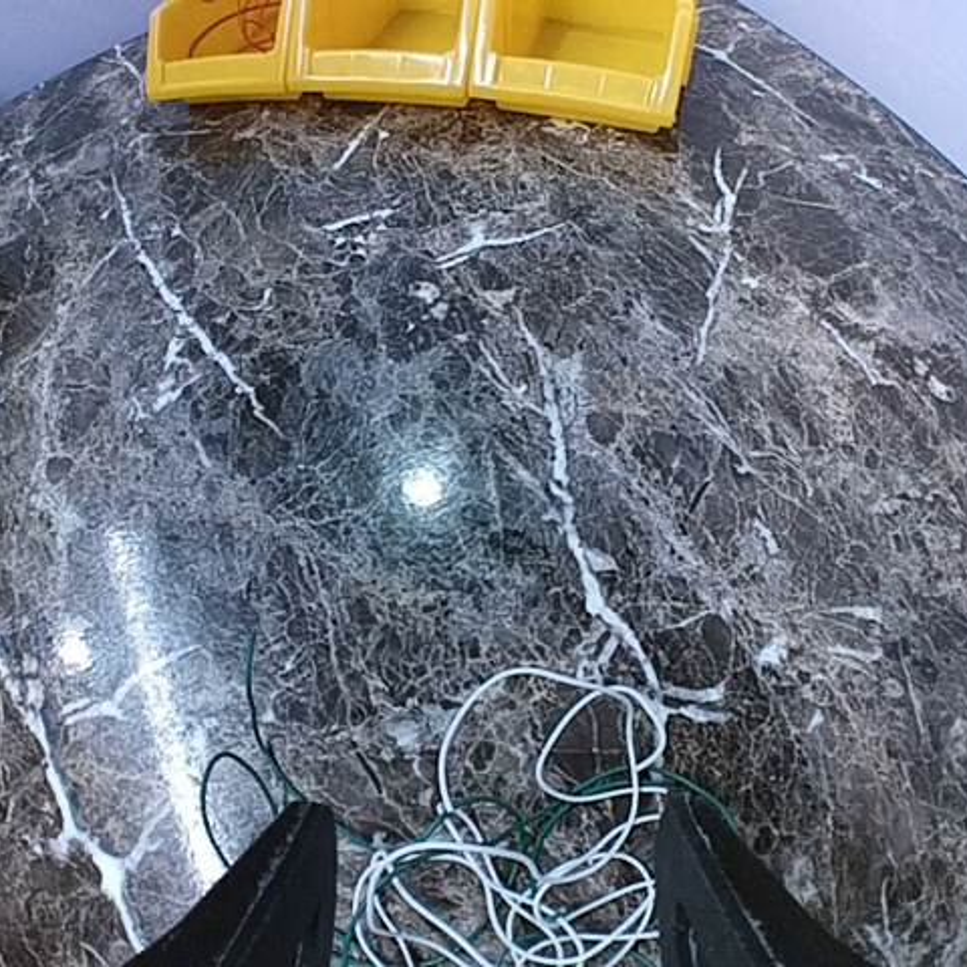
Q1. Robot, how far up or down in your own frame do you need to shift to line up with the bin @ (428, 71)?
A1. up by 15.3 centimeters

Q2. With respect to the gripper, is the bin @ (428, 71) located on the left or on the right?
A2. left

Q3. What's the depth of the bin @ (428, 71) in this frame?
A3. about 35.7 centimeters

